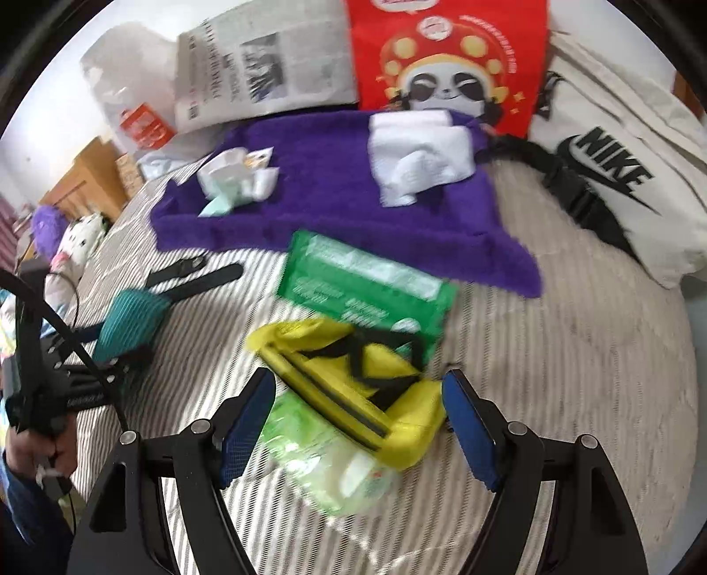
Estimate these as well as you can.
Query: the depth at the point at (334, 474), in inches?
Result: Approx. 4.5 in
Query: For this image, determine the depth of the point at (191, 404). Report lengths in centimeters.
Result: Approx. 17.0 cm
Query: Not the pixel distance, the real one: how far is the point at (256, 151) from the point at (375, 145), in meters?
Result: Approx. 0.193 m
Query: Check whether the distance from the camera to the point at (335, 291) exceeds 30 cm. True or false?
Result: False
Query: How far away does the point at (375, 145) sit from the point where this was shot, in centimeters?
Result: Approx. 22.0 cm
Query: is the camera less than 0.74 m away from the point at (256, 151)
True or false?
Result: True
